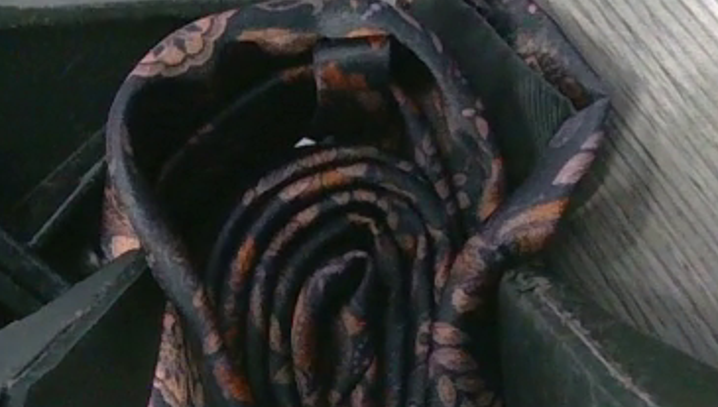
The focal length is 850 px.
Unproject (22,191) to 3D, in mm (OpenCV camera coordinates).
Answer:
(-62, -2, 155)

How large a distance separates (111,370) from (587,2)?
0.088 metres

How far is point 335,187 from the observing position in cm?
13.7

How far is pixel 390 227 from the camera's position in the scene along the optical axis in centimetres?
13.8

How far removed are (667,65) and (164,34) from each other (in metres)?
0.088

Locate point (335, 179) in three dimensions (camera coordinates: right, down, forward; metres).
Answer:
(-0.004, -0.004, 0.137)

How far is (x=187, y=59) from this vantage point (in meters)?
0.148

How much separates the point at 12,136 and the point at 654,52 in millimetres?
108

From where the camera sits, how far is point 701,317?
0.399ft

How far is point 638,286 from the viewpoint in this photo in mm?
130

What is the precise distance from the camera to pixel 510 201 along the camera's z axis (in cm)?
13.2

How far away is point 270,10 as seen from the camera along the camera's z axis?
158mm

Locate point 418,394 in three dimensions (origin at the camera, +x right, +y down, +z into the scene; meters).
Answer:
(0.009, 0.029, 0.131)

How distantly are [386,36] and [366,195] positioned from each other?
0.028 m

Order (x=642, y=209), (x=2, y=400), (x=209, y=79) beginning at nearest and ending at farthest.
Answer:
1. (x=2, y=400)
2. (x=642, y=209)
3. (x=209, y=79)

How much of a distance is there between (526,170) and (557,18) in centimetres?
2.5

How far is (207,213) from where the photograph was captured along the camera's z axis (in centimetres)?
14.6

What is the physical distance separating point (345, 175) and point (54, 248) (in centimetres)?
5.5

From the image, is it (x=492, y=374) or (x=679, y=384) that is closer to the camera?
(x=679, y=384)

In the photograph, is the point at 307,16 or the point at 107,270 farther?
the point at 307,16

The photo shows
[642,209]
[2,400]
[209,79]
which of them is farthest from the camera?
[209,79]

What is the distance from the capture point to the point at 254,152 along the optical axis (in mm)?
152

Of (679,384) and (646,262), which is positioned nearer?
(679,384)
